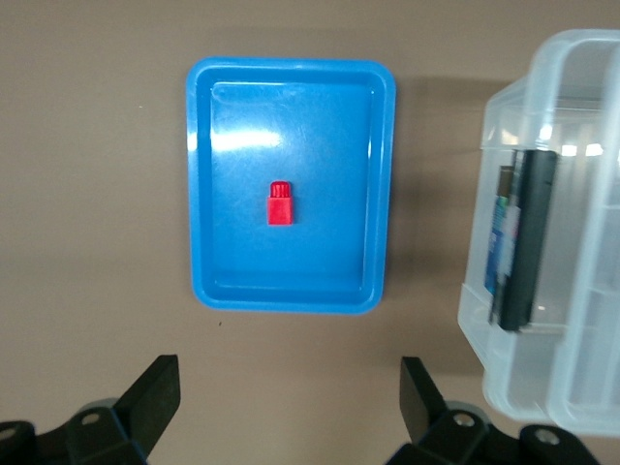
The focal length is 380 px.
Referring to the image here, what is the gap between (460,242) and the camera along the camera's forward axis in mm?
534

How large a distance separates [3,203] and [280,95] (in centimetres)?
42.5

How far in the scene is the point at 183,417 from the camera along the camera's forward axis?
1.961ft

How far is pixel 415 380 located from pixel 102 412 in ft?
0.327

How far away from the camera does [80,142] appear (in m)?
0.514

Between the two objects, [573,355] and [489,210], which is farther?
[489,210]

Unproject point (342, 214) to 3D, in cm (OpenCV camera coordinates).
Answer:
(4.1, -3.1, 52.8)

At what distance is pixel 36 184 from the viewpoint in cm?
52.6

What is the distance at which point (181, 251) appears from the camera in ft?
1.782

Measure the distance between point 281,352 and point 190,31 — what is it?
46.5 centimetres

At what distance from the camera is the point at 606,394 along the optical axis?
0.416m

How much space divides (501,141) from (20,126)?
24.76 inches

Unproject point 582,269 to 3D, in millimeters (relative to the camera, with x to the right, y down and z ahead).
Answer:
(253, 31, 349)

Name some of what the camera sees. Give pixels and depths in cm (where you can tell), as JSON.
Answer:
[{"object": "blue tray", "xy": [198, 193], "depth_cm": 49.9}, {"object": "clear box", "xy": [483, 321]}]

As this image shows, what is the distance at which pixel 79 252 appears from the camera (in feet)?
1.789

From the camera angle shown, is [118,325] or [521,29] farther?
[118,325]

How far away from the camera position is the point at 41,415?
23.61 inches

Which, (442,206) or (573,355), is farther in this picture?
(442,206)
